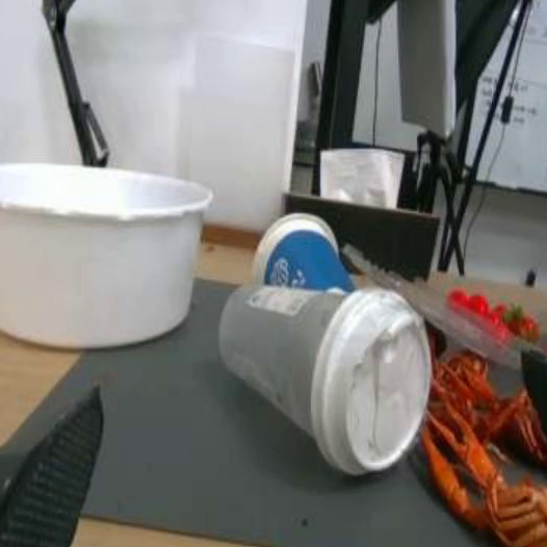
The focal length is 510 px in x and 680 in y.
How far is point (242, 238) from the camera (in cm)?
81.9
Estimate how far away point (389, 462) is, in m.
0.31
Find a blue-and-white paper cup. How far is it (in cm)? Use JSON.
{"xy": [297, 259], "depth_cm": 44.9}
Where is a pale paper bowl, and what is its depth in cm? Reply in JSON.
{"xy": [79, 249], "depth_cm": 38.2}
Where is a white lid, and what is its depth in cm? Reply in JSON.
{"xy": [330, 369], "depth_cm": 27.9}
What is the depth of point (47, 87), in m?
0.83
